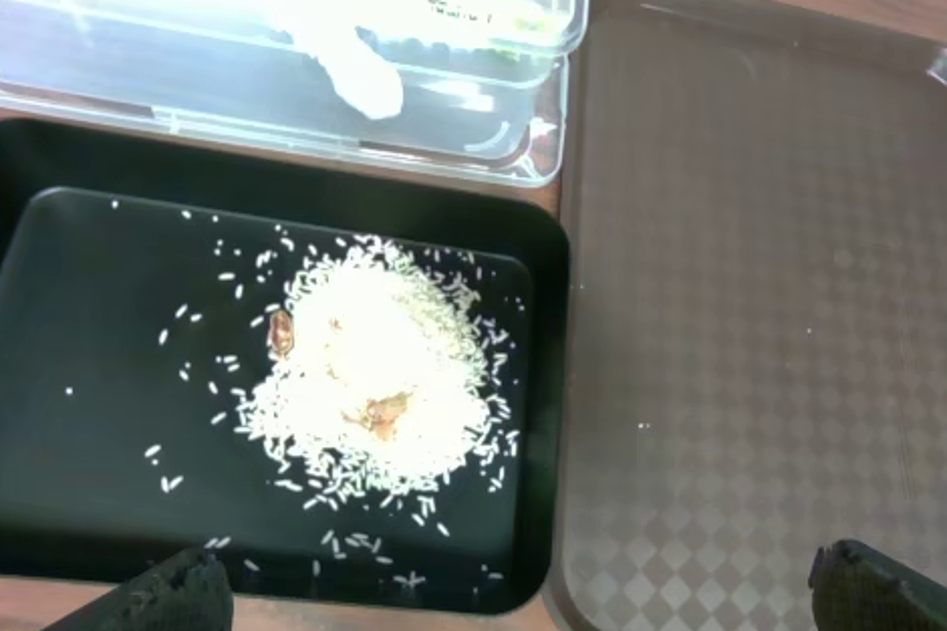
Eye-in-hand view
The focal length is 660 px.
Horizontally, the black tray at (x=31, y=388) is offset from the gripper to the left.
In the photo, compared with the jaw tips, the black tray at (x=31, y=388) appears higher.
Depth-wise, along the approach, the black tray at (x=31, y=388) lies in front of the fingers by 176 millimetres.
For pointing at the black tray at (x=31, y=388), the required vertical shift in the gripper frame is down.
